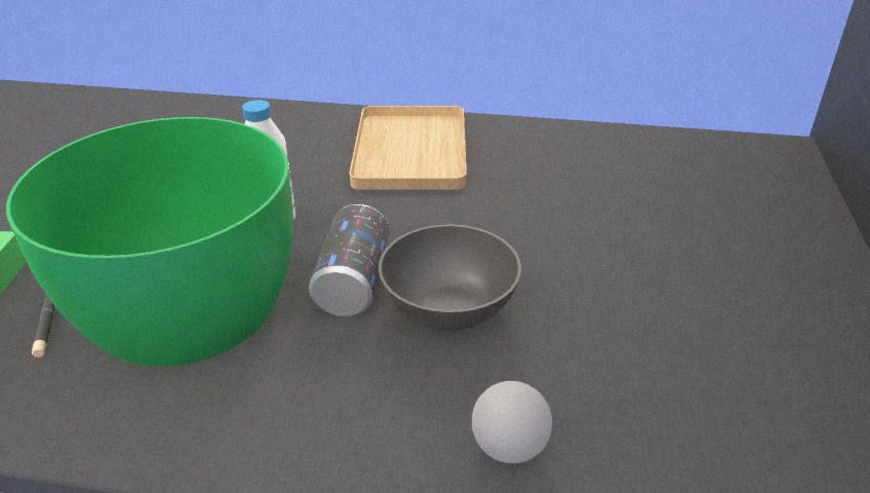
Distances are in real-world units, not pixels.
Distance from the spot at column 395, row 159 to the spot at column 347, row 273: 13 in
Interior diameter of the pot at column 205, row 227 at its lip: 10 in
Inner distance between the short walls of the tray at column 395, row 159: 8 in
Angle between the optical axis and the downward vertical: 54 deg
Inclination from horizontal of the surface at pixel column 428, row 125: 0 deg
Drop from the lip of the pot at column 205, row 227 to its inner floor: 6 in
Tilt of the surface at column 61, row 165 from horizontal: 89 deg
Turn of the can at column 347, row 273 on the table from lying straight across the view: 84 deg
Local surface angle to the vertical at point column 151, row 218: 17 deg
